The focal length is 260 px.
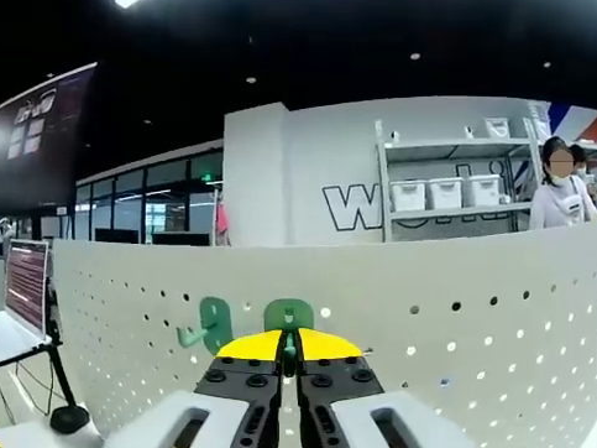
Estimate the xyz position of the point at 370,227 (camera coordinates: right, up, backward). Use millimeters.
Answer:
(720, -36, -2562)

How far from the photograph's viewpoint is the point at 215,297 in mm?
167

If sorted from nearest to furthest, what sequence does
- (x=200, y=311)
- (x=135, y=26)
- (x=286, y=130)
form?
(x=200, y=311), (x=135, y=26), (x=286, y=130)

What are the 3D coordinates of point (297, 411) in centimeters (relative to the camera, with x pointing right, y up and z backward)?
(0.1, -13.2, -14.9)

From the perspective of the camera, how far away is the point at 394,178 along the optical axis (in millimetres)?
2488

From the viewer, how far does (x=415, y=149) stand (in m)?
1.988

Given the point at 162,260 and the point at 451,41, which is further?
the point at 451,41

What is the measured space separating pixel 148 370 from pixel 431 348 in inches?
9.28

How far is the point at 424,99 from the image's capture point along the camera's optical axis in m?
2.411

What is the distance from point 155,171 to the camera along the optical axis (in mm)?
3840

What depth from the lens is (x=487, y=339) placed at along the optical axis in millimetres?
118

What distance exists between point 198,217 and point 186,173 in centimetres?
70.9

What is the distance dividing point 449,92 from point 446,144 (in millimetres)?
1053

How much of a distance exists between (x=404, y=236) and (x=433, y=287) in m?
2.384

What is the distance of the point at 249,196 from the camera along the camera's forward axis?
105.93 inches

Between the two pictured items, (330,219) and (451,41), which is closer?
(451,41)

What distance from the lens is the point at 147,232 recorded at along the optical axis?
3.860 m

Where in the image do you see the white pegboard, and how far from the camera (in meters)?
(467, 324), 0.123 meters
